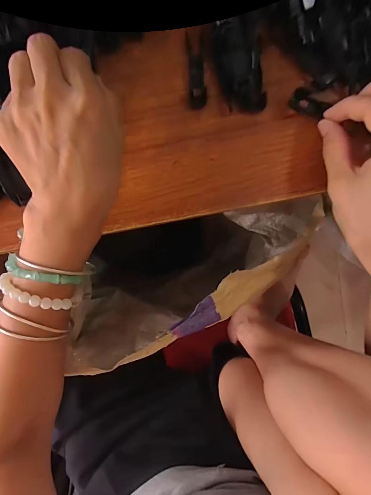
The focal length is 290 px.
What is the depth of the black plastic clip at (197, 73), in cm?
23.4
